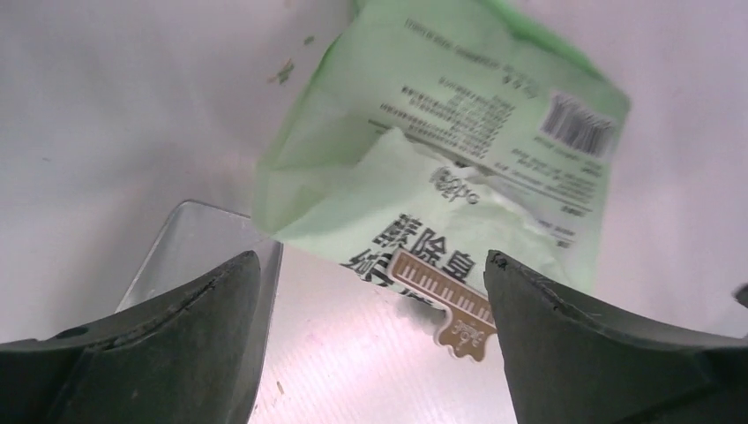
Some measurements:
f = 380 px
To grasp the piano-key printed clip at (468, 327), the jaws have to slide right.
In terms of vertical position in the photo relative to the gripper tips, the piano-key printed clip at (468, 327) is further down.
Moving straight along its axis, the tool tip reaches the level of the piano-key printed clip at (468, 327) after 2.2 cm.
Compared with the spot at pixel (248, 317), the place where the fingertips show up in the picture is higher.
